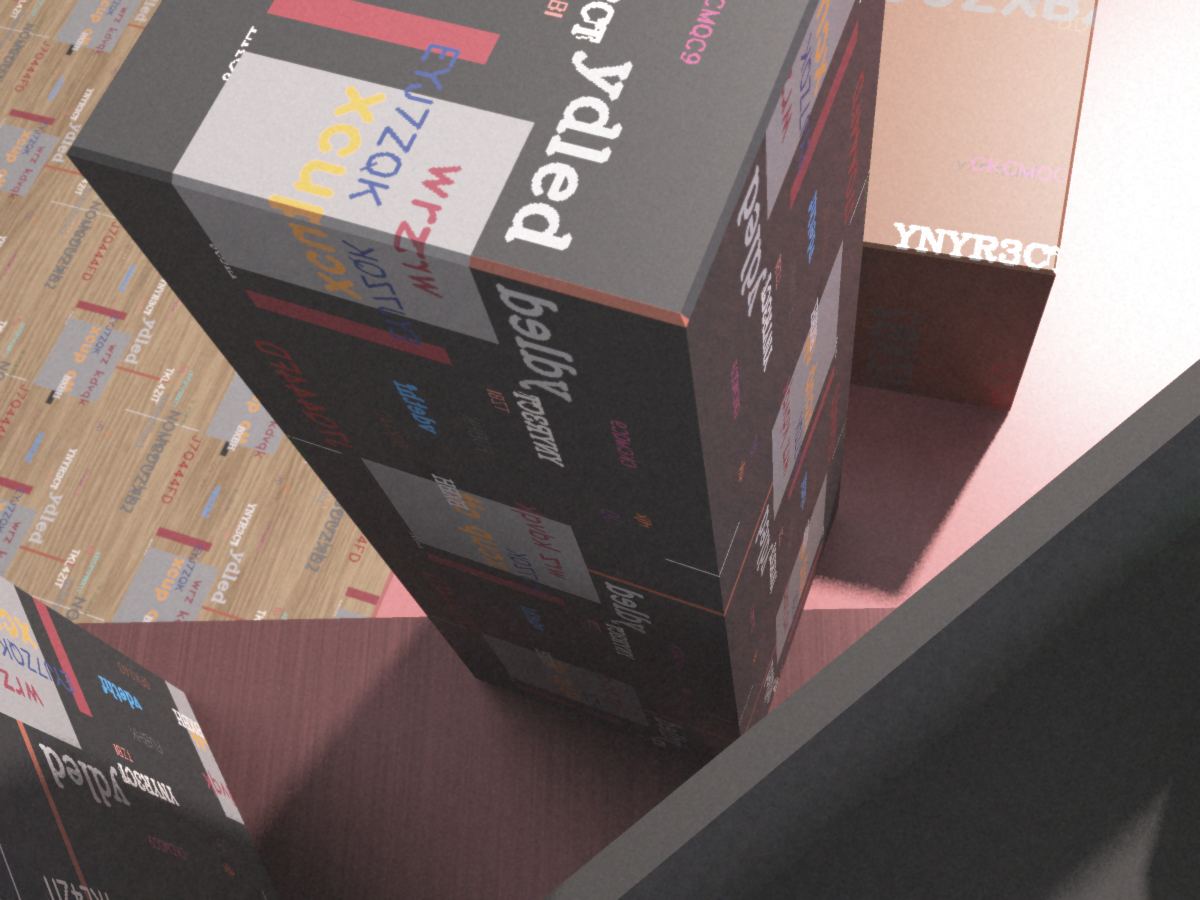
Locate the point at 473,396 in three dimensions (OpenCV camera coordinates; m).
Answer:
(-0.015, -0.006, 0.160)

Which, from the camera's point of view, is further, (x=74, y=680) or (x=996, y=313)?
(x=996, y=313)

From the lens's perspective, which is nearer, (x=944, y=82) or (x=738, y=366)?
(x=738, y=366)

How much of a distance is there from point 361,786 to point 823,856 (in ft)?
0.354

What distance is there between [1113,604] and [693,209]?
0.737ft

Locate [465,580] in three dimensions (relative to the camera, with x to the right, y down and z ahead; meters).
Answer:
(-0.024, 0.023, 0.244)

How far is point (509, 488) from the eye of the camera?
7.34 inches

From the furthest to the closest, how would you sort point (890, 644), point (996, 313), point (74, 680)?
point (996, 313)
point (74, 680)
point (890, 644)

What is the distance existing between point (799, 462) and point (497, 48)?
0.373 ft

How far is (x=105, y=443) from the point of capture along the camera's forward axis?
144.3 centimetres

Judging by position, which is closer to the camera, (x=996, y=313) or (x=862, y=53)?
(x=862, y=53)

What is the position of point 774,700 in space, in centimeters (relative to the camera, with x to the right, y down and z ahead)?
(4.1, 5.8, 31.9)

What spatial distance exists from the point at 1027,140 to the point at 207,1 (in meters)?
0.203

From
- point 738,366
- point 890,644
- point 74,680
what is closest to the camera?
point 738,366

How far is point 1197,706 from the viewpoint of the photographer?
30.4 centimetres

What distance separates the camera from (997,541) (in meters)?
0.204

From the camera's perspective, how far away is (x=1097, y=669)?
0.310 metres

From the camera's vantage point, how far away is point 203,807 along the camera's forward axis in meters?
0.298

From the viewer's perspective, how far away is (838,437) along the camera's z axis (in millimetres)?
286

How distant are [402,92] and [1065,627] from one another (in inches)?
8.77

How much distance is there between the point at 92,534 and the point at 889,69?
1.249m

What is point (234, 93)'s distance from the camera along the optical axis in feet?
0.463

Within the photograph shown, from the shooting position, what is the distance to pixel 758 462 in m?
0.190
